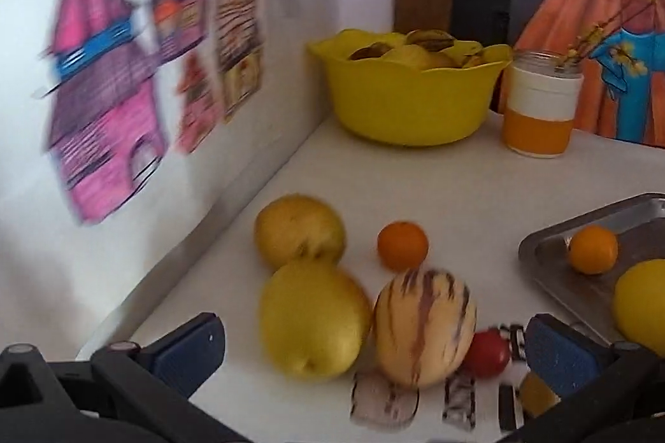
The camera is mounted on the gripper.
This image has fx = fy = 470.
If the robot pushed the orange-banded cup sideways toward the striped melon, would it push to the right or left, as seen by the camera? Left.
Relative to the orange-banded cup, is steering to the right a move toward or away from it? Toward.
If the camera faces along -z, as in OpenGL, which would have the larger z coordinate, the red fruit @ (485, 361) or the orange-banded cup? The red fruit.
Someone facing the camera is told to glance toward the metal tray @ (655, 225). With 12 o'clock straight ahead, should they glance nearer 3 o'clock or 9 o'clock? 9 o'clock.
